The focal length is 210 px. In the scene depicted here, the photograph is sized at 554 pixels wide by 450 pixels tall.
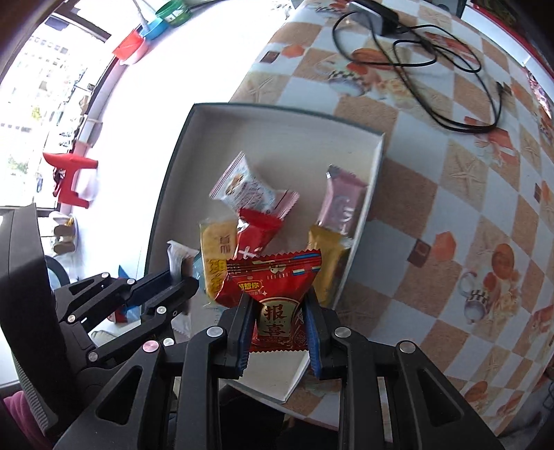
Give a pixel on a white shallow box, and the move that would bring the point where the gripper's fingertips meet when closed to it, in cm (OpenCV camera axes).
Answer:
(277, 118), offset (-0.3, -15.7, 6.6)

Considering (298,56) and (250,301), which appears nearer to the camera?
(250,301)

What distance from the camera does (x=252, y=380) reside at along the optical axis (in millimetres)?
205

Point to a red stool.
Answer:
[70,161]

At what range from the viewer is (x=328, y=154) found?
0.20 m

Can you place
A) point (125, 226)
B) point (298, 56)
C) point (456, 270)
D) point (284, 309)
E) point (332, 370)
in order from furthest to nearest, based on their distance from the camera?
point (125, 226) > point (298, 56) > point (456, 270) > point (284, 309) > point (332, 370)

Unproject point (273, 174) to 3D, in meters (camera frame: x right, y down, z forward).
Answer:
(-0.006, -0.062, 0.211)

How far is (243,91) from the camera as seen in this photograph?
221 mm

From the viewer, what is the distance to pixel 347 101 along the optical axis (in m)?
0.19

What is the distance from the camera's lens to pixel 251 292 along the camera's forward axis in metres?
0.10

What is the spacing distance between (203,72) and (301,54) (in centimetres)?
110.7

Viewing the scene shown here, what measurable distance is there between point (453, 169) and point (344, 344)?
218 mm

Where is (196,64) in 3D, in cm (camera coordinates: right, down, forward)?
(-51.1, -106.3, 92.6)

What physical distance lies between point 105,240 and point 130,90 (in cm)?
119.3

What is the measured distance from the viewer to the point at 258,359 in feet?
0.71

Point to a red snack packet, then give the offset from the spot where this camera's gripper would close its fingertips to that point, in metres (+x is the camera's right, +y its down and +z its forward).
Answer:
(277, 294), offset (-0.002, -0.009, -0.031)

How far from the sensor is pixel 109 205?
3.584 ft

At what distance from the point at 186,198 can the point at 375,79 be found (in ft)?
0.88

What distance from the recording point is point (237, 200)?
196mm

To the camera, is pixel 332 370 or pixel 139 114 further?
pixel 139 114
